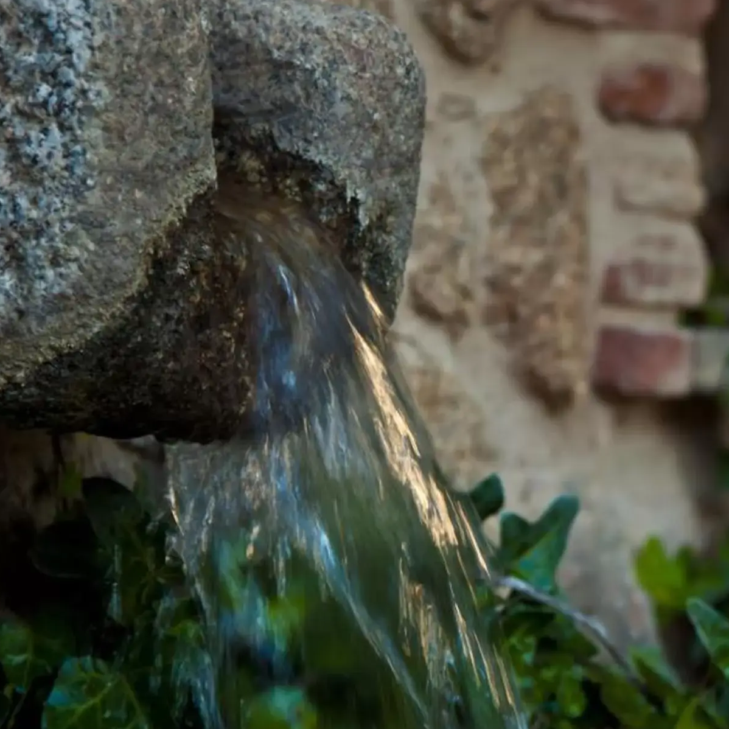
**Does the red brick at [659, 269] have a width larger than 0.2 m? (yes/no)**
No.

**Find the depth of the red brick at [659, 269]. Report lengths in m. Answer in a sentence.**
The red brick at [659, 269] sits about 2.97 m away.

